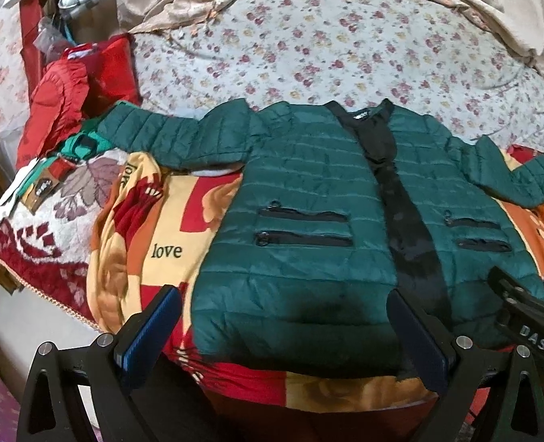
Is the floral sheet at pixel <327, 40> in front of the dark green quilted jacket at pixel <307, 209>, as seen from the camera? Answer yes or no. No
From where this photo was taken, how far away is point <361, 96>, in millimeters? Approximately 545 mm
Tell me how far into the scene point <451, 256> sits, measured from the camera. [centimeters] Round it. Approximately 24 cm
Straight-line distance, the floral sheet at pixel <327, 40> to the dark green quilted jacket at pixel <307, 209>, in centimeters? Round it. Approximately 51 cm
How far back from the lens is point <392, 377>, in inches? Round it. Approximately 9 in
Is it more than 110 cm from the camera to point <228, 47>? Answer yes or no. No
